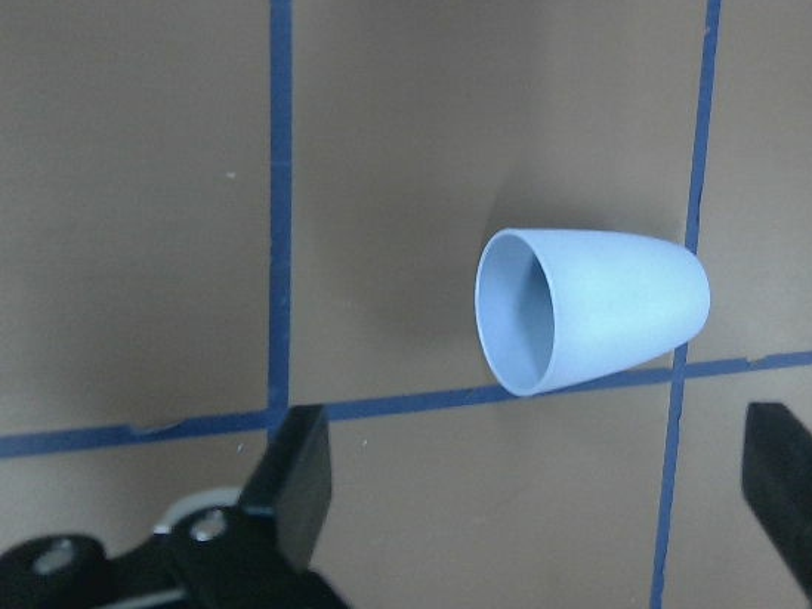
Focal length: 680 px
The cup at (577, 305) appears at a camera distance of 28.6 centimeters.
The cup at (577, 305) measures 6.8 centimeters across.
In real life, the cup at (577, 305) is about 11.6 centimeters long.
